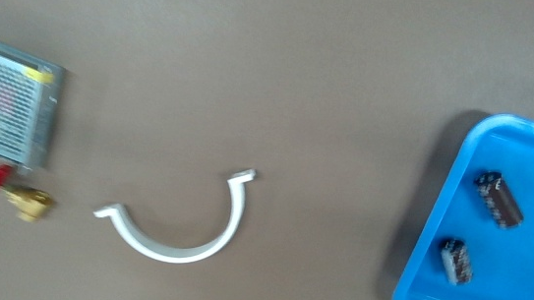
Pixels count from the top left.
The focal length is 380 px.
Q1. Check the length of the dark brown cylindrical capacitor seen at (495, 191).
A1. Around 0.065 metres, longest side.

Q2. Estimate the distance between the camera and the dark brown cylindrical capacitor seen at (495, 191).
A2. Its depth is about 0.411 metres.

